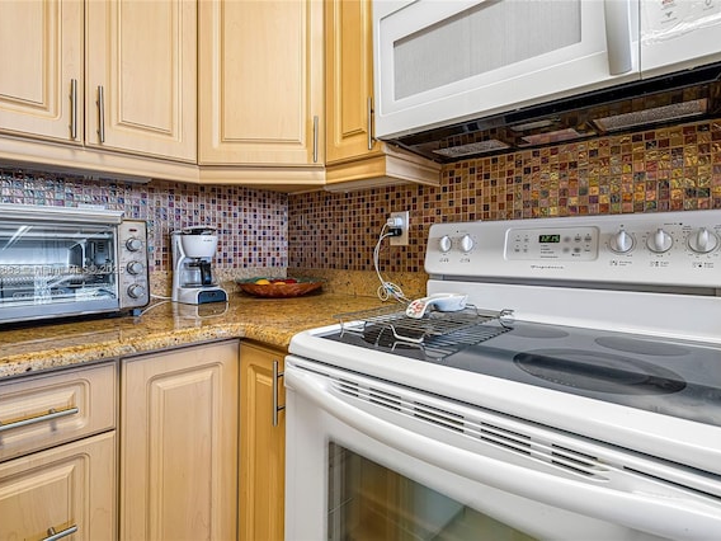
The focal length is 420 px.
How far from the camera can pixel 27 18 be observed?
104 centimetres

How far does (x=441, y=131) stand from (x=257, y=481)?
1005 mm

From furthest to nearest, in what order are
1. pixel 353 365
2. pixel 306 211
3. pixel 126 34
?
pixel 306 211 > pixel 126 34 > pixel 353 365

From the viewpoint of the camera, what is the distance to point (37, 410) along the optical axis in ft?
2.62

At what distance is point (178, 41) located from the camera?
1.30 m

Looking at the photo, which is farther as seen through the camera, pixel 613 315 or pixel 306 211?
pixel 306 211

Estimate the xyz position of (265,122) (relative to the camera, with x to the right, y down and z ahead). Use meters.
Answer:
(-0.31, -0.48, 1.36)

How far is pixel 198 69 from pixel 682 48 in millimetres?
1264

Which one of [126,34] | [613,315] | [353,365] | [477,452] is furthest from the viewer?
[126,34]

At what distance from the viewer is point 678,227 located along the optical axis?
90 cm

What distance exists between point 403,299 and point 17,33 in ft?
4.16

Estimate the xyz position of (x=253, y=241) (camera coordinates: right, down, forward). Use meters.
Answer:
(-0.46, -0.12, 1.82)

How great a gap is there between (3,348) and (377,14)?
1162 mm

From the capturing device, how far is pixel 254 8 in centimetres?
134

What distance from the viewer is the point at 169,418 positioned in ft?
3.16

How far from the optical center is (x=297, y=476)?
0.88 metres

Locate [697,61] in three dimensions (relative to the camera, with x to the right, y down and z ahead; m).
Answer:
(0.56, -0.35, 0.68)

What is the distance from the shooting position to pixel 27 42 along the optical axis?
1045mm

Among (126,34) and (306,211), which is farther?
(306,211)

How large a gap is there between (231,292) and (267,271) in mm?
204

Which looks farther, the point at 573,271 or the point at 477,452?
the point at 573,271

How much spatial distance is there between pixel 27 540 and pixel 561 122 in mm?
1407

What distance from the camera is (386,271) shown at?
1.54 metres
